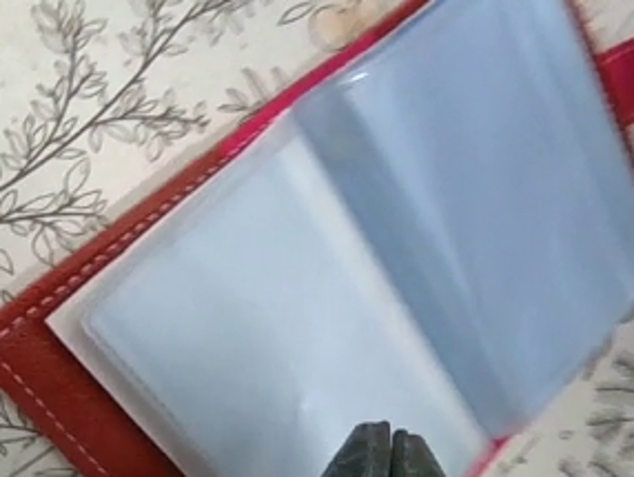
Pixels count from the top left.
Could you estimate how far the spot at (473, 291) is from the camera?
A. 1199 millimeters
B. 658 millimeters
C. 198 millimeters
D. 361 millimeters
C
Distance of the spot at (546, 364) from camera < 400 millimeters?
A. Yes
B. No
A
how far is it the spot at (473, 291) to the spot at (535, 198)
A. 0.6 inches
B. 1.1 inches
B
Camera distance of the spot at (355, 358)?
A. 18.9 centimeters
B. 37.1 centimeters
A
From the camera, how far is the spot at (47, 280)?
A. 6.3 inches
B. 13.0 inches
A
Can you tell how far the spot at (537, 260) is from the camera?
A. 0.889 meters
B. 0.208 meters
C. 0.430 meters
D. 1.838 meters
B
